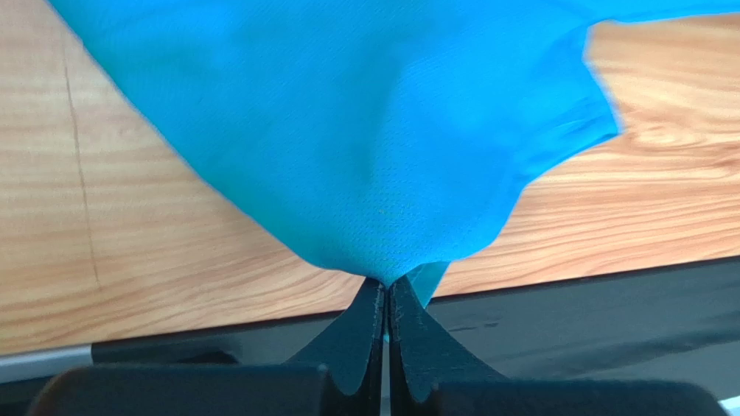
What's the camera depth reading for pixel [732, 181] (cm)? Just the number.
25
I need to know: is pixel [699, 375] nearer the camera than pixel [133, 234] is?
No
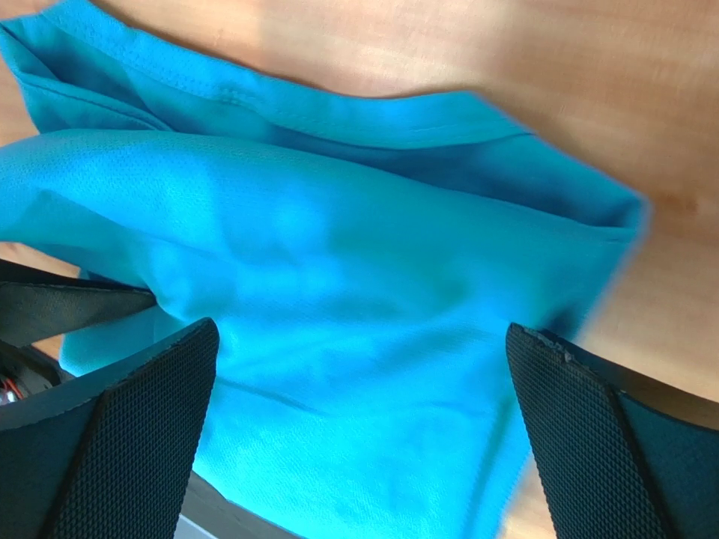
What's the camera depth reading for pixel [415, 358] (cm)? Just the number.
16
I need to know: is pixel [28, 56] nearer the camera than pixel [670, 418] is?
No
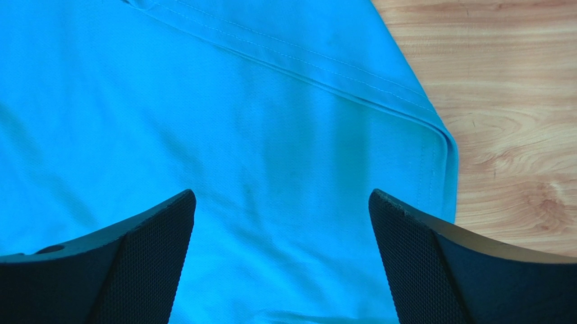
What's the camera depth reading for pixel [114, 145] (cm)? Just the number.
23
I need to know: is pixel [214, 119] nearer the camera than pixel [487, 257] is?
No
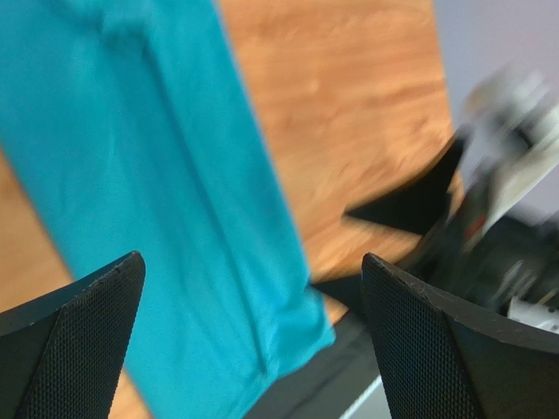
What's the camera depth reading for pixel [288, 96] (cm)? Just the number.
44
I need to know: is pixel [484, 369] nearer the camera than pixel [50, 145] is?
Yes
